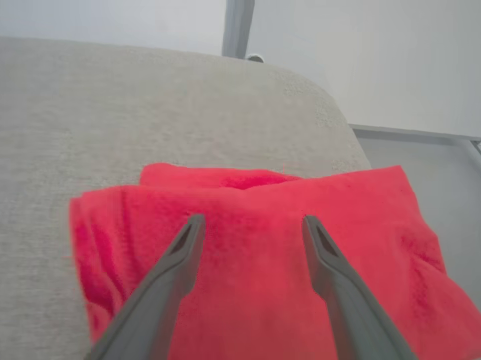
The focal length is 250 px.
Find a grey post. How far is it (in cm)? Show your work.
Location: (236, 25)
Edge pixels: (224, 27), (250, 29)
Size in the image = sqrt((250 - 224)**2 + (29 - 27)**2) = 26 px
Physical size ~ 4.6 cm
Distance from the camera = focal length * physical size / size in the image = 250 * 4.6 / 26 = 44.2 cm
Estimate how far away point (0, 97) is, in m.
0.19
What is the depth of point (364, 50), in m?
0.50
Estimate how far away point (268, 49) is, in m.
0.48
